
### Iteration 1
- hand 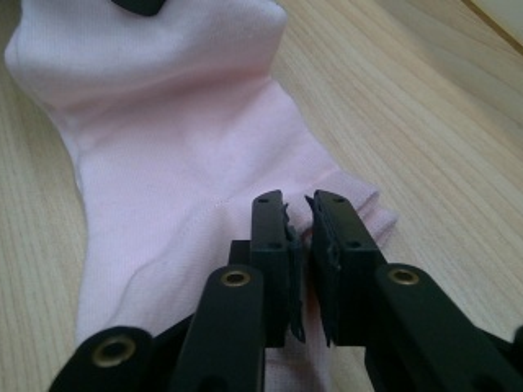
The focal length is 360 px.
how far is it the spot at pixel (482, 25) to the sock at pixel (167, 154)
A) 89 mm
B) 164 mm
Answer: B
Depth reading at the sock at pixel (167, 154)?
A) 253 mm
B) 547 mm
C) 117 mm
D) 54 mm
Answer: C
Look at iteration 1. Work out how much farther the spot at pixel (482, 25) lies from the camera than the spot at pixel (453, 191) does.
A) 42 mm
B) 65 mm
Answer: A
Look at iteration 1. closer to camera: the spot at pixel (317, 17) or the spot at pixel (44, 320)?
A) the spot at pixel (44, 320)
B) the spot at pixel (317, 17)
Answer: A

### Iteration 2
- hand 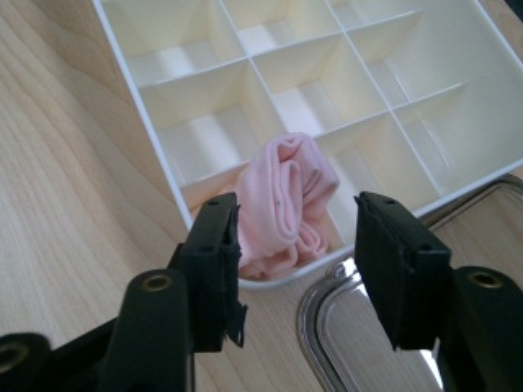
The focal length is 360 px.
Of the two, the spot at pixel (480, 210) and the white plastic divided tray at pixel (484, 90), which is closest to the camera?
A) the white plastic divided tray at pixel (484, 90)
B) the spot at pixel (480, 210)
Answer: A
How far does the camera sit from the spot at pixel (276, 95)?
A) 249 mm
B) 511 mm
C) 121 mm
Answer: A
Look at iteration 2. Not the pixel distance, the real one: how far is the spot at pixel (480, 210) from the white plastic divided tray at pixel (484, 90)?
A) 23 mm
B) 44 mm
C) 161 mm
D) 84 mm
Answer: D
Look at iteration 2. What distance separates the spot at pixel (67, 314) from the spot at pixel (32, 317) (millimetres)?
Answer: 17 mm
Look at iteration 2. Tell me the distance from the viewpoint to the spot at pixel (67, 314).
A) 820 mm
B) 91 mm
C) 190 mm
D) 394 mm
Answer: C
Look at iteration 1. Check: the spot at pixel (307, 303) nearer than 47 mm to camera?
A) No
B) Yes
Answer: A
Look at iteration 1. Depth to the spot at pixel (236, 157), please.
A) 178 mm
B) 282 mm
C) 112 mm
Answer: C
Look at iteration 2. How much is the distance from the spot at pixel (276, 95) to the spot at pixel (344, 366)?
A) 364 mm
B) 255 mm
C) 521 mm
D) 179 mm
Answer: D
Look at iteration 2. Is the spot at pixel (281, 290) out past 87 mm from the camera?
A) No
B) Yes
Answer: B
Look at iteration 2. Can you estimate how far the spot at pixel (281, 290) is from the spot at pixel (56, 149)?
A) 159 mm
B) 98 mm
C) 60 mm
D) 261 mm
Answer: A
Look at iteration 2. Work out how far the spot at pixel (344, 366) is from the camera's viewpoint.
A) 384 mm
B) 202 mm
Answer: B
